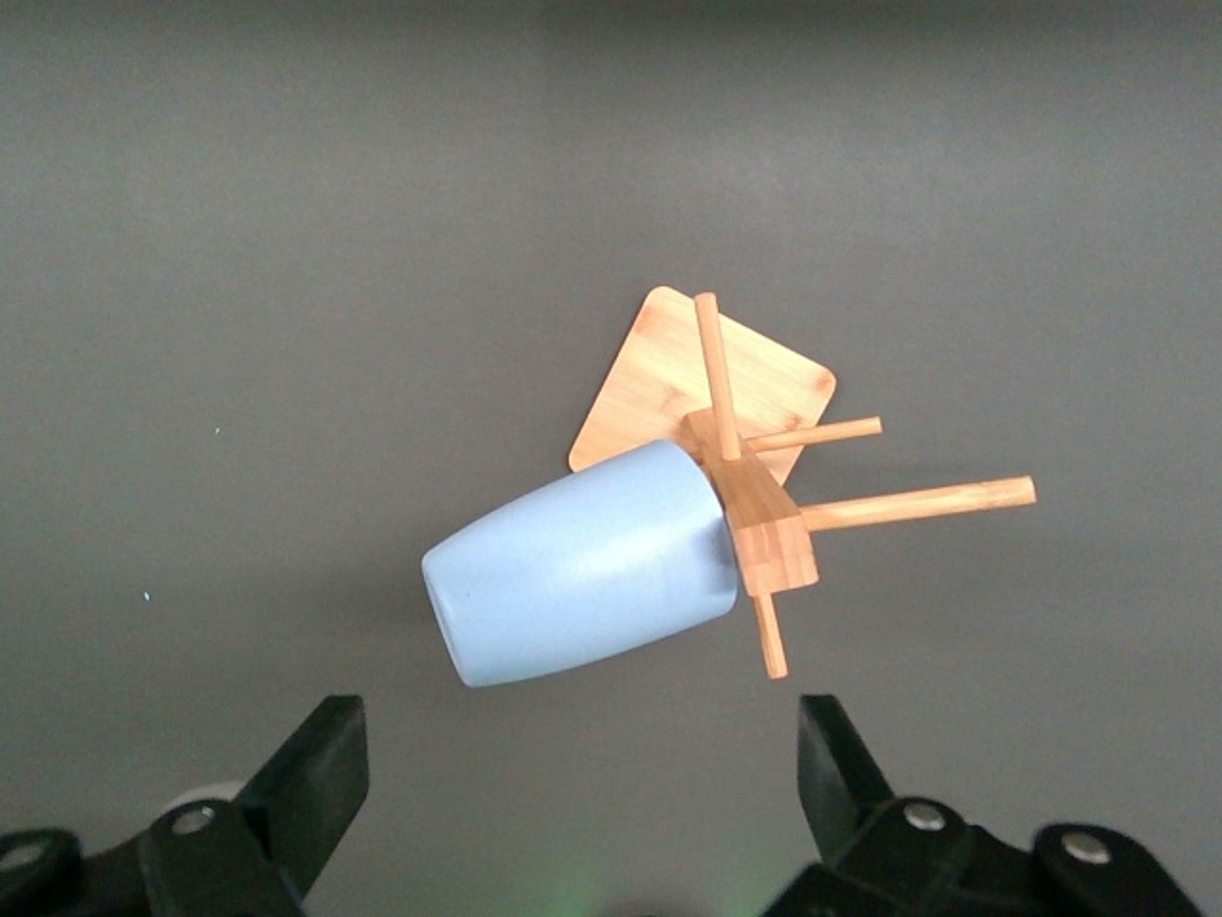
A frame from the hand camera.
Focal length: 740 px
What depth does the camera see the light-blue cup at x=604, y=562 at?
27.2 centimetres
Hey, how wide's the light-blue cup at x=604, y=562?
7.0 centimetres
Tell me the actual length of the light-blue cup at x=604, y=562.
11.4 centimetres
